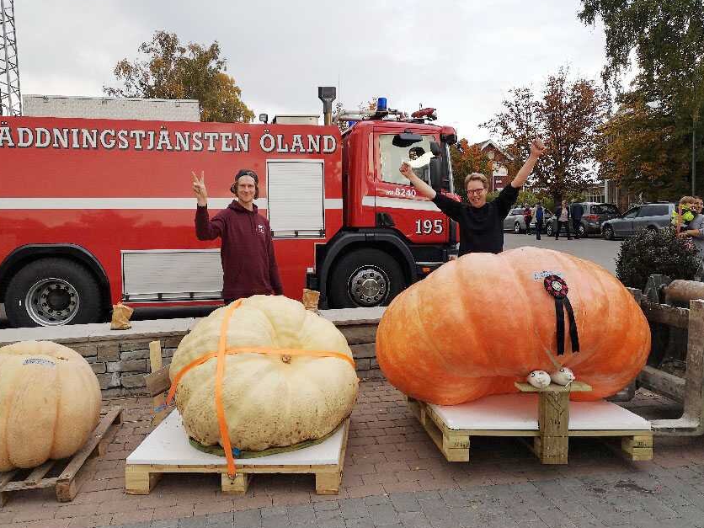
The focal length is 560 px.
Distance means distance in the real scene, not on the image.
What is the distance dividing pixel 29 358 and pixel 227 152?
4.15 meters

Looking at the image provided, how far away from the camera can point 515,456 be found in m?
3.60

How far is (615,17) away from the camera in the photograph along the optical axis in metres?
16.2

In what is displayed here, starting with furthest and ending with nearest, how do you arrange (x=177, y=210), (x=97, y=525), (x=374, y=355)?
1. (x=177, y=210)
2. (x=374, y=355)
3. (x=97, y=525)

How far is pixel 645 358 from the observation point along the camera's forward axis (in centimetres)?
350

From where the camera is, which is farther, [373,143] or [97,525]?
[373,143]

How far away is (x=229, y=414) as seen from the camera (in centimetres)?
297

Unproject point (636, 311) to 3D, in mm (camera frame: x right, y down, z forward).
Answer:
(1720, 285, 3412)

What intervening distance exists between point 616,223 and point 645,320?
76.9 ft

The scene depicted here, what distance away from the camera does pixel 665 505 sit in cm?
296

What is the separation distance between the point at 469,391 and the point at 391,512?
96 centimetres

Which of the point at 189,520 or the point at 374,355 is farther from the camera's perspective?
the point at 374,355

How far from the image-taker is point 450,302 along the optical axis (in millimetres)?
3264

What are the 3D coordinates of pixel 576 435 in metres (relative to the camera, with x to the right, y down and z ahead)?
(1.30, 1.00, 3.28)

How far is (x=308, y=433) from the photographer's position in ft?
10.3

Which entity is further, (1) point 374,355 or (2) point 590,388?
(1) point 374,355

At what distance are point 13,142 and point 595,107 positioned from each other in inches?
1357

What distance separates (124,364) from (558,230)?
82.3 ft

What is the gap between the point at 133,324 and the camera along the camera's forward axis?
5.09 metres

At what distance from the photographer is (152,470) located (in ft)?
10.1

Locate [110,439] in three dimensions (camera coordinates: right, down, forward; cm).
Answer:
(-168, 122, 388)

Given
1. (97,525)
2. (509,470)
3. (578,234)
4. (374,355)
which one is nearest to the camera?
(97,525)

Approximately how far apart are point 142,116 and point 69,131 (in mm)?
868
